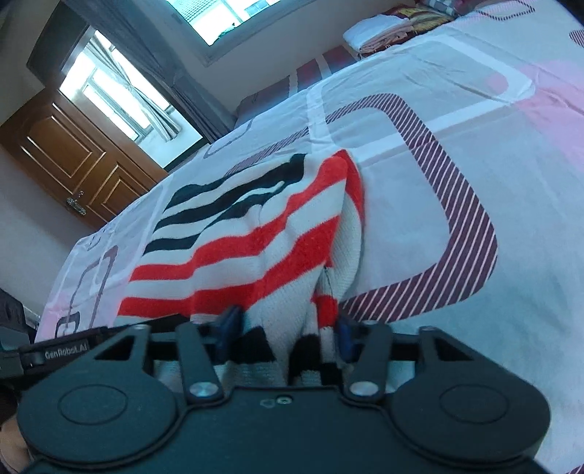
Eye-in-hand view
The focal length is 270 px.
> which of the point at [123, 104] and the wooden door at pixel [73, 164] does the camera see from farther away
point at [123, 104]
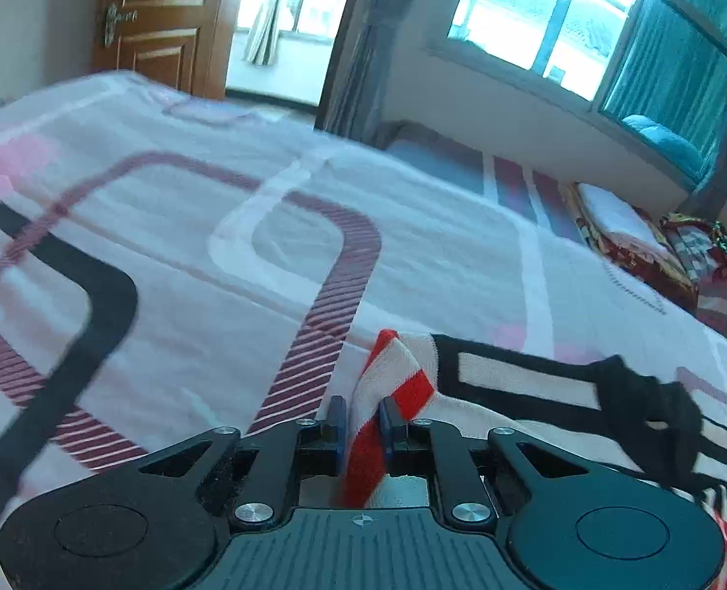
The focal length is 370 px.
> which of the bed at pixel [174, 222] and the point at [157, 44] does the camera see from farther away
point at [157, 44]
